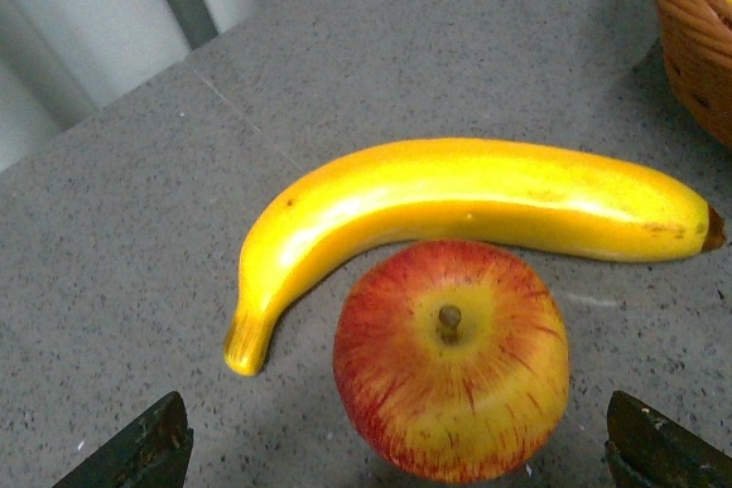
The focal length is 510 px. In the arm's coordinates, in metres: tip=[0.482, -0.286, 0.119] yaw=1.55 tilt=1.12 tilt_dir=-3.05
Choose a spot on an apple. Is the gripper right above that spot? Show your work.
Apple: pixel (452, 349)
Where the gripper would land: (401, 451)
Offset right in the picture ≈ 0.016 m
Offset up in the picture ≈ 0.024 m
Picture right, in the arm's axes = (cos(yaw), sin(yaw)) = (cos(1.55), sin(1.55)) = (0.021, 1.000)
Picture up, in the arm's axes = (-sin(yaw), cos(yaw)) = (-1.000, 0.021)
Move = offset right × picture right + offset up × picture up = 0.016 × (0.021, 1.000) + 0.024 × (-1.000, 0.021) = (-0.024, 0.017) m
Goal = tip + move = (0.482, -0.286) + (-0.024, 0.017) = (0.458, -0.269) m
Distance to move = √((-0.024)² + 0.017²) = 0.029 m
Lined up (within 0.02 m)? 0.029 ≥ 0.02, so no
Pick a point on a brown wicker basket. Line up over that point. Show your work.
Brown wicker basket: pixel (702, 28)
Where the gripper would land: (401, 451)
Offset right in the picture ≈ 0.114 m
Offset up in the picture ≈ 0.138 m
Picture right, in the arm's axes = (cos(yaw), sin(yaw)) = (cos(1.55), sin(1.55)) = (0.021, 1.000)
Picture up, in the arm's axes = (-sin(yaw), cos(yaw)) = (-1.000, 0.021)
Move = offset right × picture right + offset up × picture up = 0.114 × (0.021, 1.000) + 0.138 × (-1.000, 0.021) = (-0.136, 0.117) m
Goal = tip + move = (0.482, -0.286) + (-0.136, 0.117) = (0.346, -0.169) m
Distance to move = √((-0.136)² + 0.117²) = 0.179 m
Lined up before the move (within 0.02 m)? 0.179 ≥ 0.02, so no
